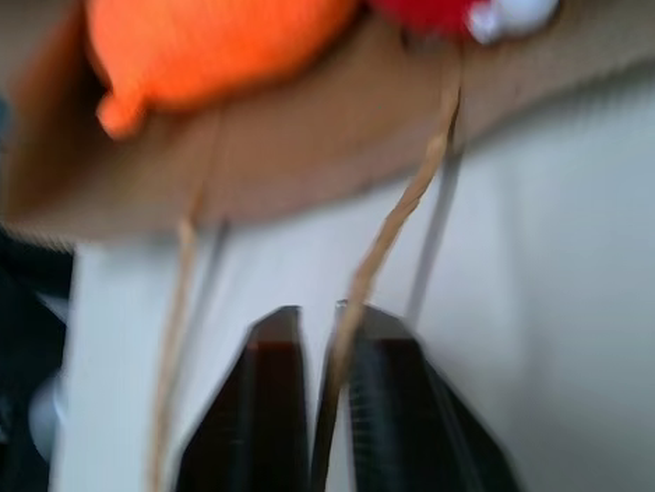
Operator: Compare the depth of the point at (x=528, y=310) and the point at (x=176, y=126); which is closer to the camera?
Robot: the point at (x=528, y=310)
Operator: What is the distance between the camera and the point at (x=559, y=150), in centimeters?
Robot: 10.9 cm
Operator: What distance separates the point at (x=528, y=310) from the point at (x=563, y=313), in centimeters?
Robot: 0.6 cm
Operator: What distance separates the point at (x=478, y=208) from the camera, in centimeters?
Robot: 11.6 cm
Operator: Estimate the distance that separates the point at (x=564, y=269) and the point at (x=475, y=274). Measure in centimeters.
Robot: 1.7 cm
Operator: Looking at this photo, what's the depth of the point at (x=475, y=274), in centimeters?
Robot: 11.4 cm
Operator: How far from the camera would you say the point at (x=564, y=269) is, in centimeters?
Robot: 10.5 cm
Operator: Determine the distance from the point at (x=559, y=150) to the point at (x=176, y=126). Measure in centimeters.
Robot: 10.8 cm
